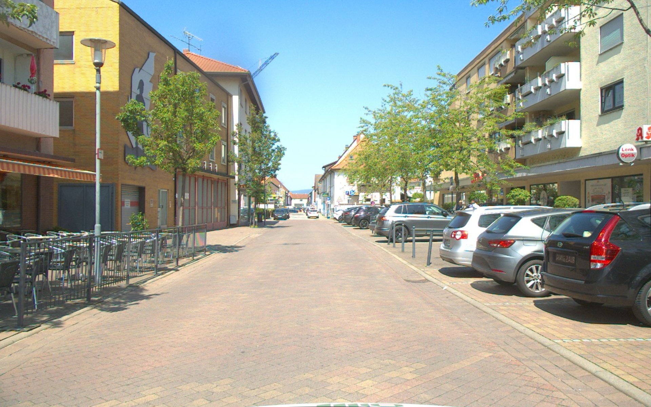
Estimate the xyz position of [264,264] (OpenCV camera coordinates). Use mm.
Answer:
(-1868, 1723, 15330)

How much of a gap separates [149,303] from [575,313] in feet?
22.0

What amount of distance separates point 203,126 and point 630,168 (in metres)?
17.4

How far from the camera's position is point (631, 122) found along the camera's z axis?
2280 centimetres

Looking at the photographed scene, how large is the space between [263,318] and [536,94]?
27.2m

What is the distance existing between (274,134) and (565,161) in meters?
24.1

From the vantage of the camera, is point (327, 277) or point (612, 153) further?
point (612, 153)

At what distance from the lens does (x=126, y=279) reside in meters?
11.9

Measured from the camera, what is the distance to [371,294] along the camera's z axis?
983cm

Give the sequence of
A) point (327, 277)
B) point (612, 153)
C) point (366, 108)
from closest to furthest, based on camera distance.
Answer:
1. point (327, 277)
2. point (612, 153)
3. point (366, 108)

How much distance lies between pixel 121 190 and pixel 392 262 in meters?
14.0

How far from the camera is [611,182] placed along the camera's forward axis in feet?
79.3

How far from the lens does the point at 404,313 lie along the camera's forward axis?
805 centimetres

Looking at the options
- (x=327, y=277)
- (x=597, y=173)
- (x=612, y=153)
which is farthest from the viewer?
(x=597, y=173)

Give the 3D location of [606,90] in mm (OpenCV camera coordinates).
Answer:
(12698, -4823, 25220)

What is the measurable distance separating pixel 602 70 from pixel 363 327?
22906mm

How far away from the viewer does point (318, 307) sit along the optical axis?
27.6 ft

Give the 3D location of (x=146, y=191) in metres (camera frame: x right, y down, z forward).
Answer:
(-9.08, -0.40, 27.02)

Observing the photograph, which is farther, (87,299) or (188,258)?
(188,258)

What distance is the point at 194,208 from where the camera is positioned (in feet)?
113

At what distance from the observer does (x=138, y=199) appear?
26.8m

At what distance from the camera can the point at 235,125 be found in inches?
1743

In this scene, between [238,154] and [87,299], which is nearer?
[87,299]
